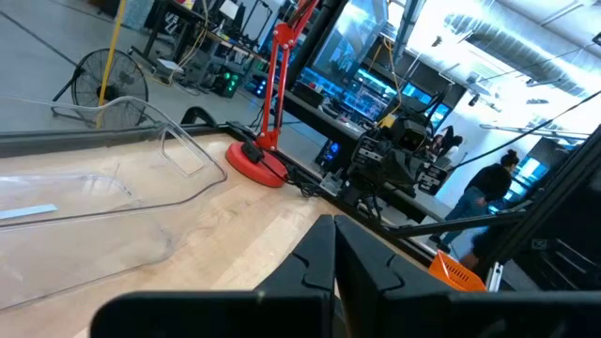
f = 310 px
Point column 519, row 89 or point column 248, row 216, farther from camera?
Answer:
point column 519, row 89
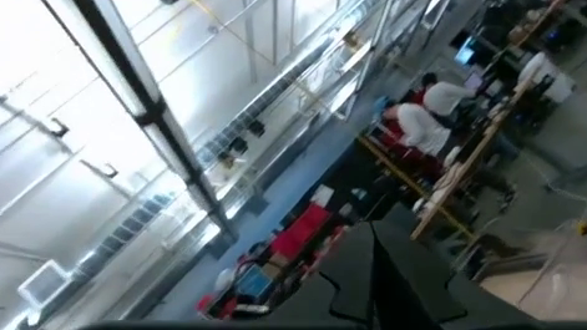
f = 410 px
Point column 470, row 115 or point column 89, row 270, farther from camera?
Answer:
point column 89, row 270
